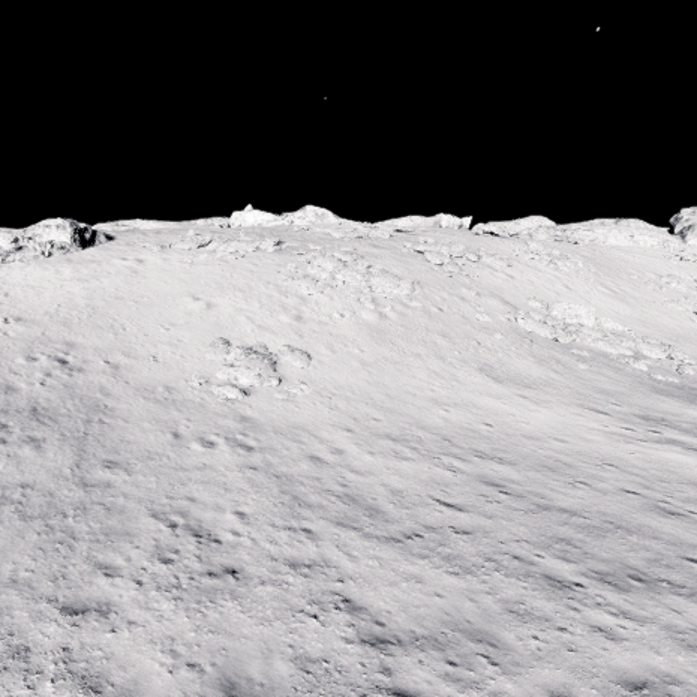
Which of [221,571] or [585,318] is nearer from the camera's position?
[221,571]

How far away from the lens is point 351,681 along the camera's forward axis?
7.18 metres

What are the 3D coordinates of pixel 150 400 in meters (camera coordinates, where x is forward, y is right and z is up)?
(15.87, -6.81, -1.81)

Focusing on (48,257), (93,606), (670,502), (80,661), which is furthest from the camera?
(48,257)

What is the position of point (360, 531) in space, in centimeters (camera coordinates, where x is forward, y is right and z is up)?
(1095, 25, -423)

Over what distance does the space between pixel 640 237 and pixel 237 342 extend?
52.7 meters

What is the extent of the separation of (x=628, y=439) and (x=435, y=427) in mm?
7048

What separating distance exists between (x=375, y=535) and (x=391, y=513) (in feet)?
3.60

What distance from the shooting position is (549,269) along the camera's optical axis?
40689 mm

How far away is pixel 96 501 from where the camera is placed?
1068 centimetres

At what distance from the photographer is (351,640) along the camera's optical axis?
26.0 ft

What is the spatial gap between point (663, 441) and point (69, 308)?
25951mm

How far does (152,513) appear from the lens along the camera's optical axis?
10538 millimetres

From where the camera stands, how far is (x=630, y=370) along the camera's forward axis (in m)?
25.8

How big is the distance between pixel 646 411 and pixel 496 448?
8.95 m

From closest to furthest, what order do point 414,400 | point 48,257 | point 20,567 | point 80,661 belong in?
1. point 80,661
2. point 20,567
3. point 414,400
4. point 48,257

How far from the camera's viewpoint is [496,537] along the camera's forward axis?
37.3ft

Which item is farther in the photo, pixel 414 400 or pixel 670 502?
pixel 414 400

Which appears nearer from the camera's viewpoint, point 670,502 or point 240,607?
point 240,607

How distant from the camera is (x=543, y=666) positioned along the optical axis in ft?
26.1

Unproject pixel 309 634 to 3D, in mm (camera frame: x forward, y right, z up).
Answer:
(7913, -674, -4863)

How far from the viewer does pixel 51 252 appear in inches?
1187

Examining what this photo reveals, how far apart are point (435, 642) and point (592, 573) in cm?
437
